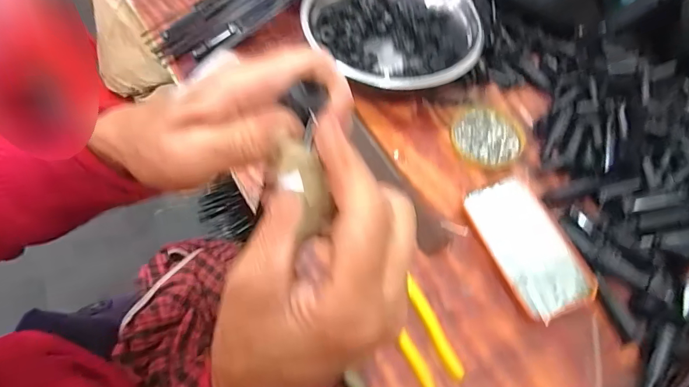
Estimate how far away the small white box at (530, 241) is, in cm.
41.7
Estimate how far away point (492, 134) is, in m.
0.484
